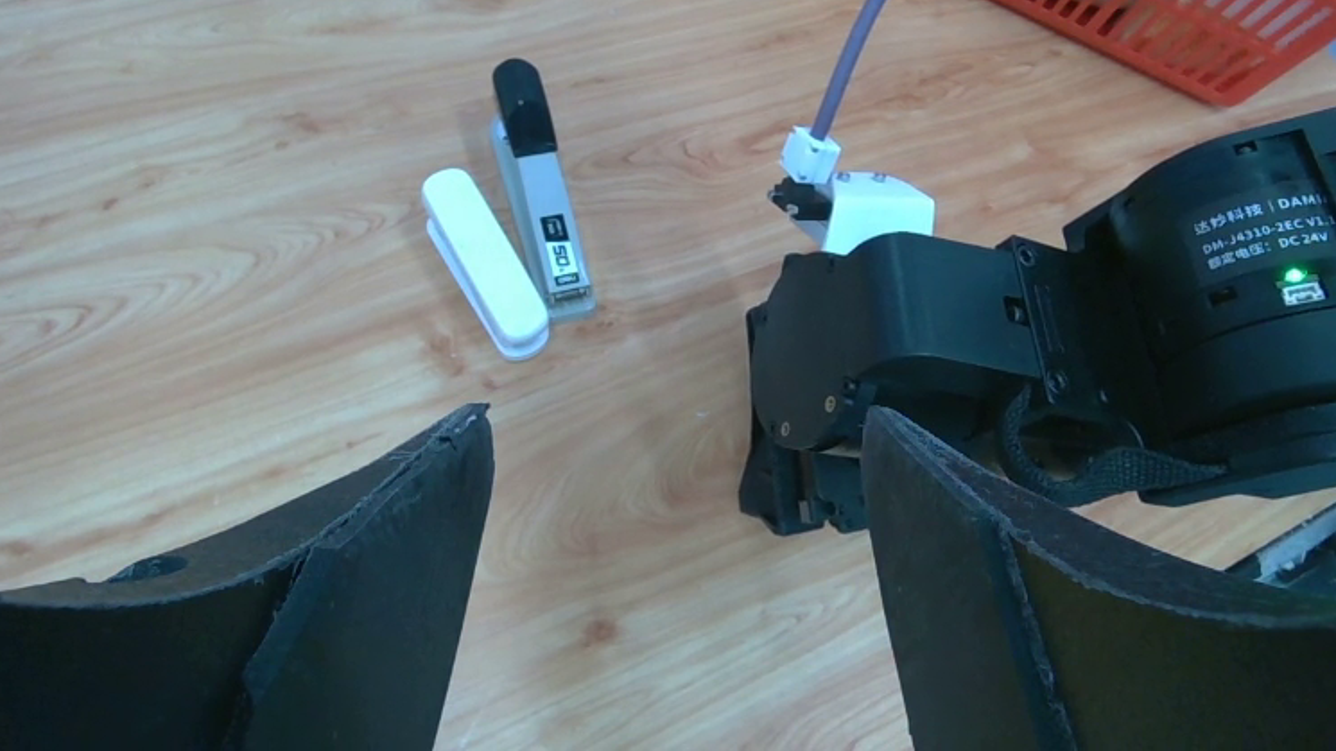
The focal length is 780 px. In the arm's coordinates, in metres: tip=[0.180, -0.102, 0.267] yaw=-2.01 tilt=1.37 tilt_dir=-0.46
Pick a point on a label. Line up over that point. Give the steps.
Label: at (1268, 230)
Where the gripper would land: (606, 606)
Error right in the image ≈ 0.135 m
Error up in the image ≈ 0.049 m
Image right, in the arm's axes = (cos(yaw), sin(yaw)) = (cos(-2.01), sin(-2.01)) = (-0.425, -0.905)
Image up, in the arm's axes = (-sin(yaw), cos(yaw)) = (0.905, -0.425)
Move = error right × image right + error up × image up = 0.135 × (-0.425, -0.905) + 0.049 × (0.905, -0.425) = (-0.013, -0.143) m
Target = tip + move = (0.180, -0.102) + (-0.013, -0.143) = (0.167, -0.245) m
Length of the move = √((-0.013)² + (-0.143)²) = 0.144 m
Lined up to begin with (within 0.02 m)? 0.144 ≥ 0.02, so no
